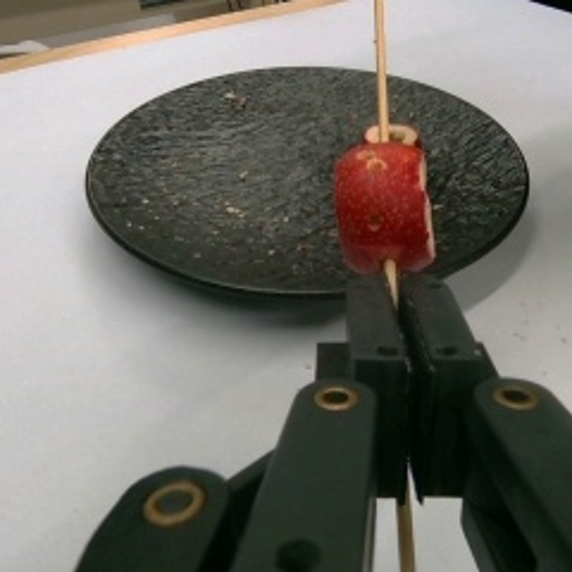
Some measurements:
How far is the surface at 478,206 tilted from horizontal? 19°
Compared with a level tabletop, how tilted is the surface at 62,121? 0°
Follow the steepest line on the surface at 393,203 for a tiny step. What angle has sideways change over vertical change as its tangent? 33°
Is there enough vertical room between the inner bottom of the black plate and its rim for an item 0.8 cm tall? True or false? True
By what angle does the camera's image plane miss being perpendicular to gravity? 47°
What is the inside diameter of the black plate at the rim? 18.9 cm
